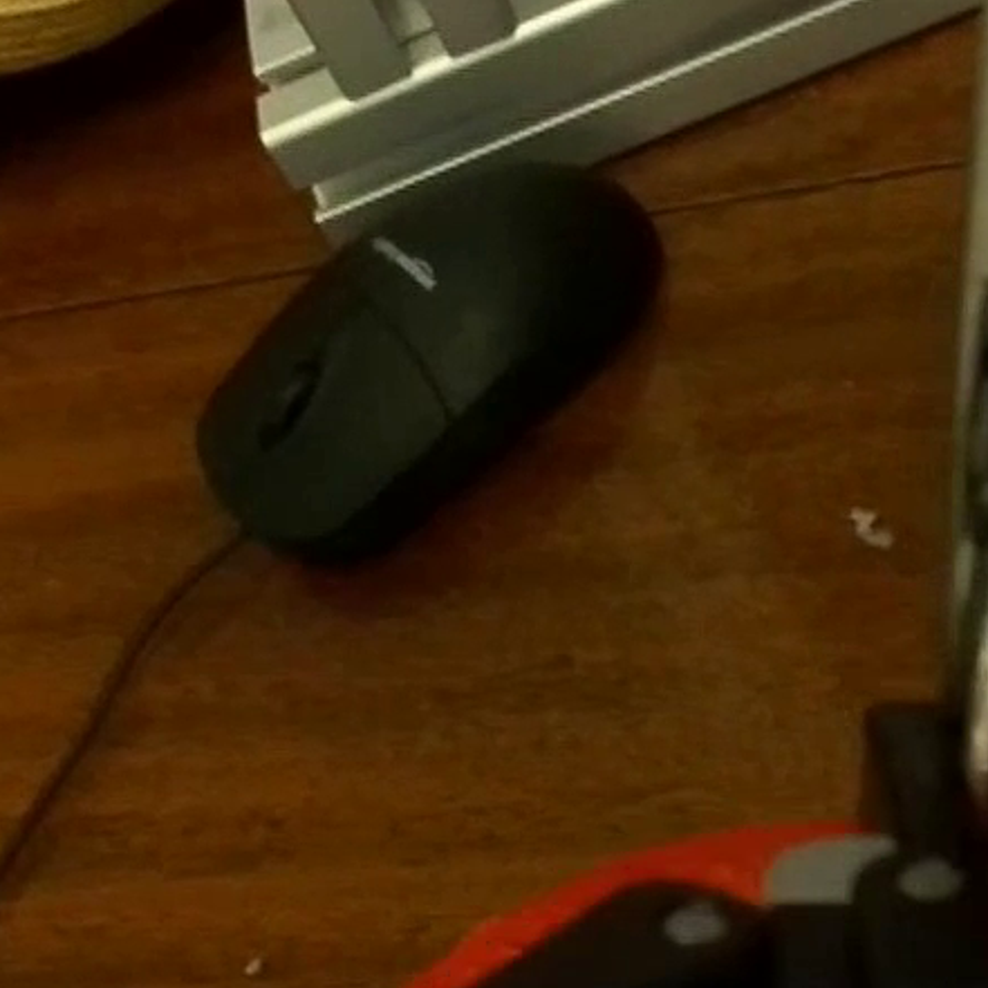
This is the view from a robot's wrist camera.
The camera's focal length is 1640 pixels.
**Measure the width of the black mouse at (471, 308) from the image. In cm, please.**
~5.3 centimeters

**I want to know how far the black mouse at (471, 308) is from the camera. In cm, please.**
~31.7 centimeters

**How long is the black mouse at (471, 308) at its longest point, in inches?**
~4.0 inches

